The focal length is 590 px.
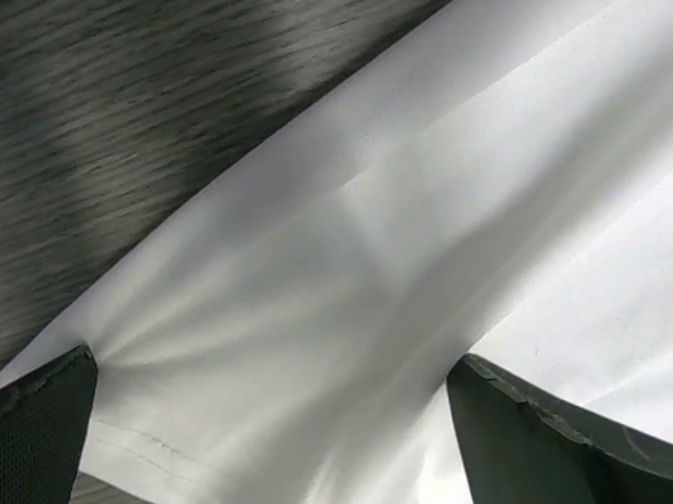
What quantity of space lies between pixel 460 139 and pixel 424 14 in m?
0.026

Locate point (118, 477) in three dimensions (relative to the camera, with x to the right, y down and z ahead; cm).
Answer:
(-6.2, 6.4, 16.1)

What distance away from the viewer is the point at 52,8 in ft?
0.364

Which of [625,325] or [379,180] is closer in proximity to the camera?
[379,180]

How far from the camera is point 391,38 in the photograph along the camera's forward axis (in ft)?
0.406

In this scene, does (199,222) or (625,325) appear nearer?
(199,222)

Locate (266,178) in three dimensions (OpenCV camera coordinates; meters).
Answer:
(-0.015, -0.016, 0.128)

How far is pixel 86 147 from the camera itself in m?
0.123

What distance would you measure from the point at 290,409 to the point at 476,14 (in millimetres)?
103

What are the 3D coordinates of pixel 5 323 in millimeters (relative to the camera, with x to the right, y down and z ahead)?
(-82, 18, 139)

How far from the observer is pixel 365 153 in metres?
0.128

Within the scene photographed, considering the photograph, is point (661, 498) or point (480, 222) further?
point (480, 222)

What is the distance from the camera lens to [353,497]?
0.164 metres

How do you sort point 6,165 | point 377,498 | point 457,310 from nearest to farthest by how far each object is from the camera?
point 6,165
point 457,310
point 377,498

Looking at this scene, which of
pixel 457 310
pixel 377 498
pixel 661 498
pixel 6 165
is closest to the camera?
pixel 661 498

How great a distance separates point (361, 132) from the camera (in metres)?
0.126

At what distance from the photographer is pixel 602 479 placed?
82mm

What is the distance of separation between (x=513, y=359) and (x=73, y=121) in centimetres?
12.2

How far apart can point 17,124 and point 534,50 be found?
10.7 cm

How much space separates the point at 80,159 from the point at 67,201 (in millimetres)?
11

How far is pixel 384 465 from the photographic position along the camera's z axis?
0.527 feet

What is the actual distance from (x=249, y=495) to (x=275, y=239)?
3.17 inches

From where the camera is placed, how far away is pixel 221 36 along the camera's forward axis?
0.388 feet
